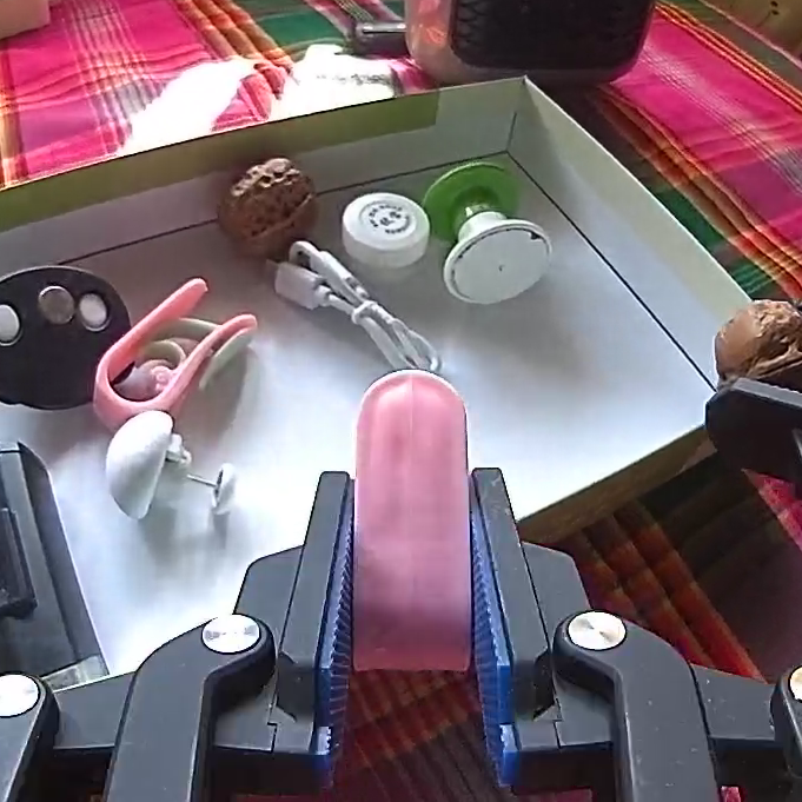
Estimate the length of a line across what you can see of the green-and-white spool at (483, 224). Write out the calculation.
Physical size ≈ 4.4 cm
Opposite edges: (464, 165), (509, 298)
Apparent size = √((509 − 464)² + (298 − 165)²) = 140 px
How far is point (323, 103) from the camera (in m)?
0.30
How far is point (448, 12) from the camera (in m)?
0.28
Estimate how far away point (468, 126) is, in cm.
26.4
